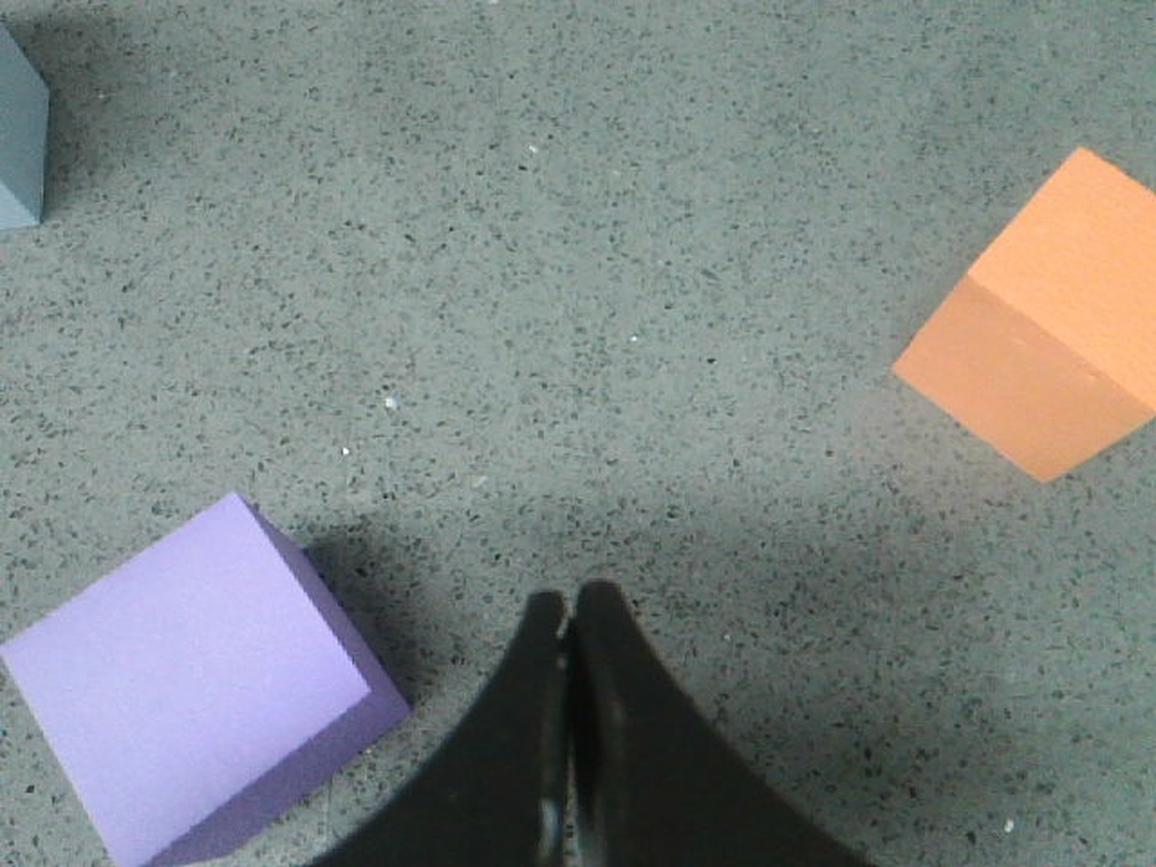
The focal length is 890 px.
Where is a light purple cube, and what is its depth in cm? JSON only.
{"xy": [203, 687], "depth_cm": 19.8}
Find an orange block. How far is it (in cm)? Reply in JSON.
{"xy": [1037, 351], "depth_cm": 24.4}
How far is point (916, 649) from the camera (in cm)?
26.5
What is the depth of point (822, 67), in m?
0.348
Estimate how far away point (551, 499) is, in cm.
27.9
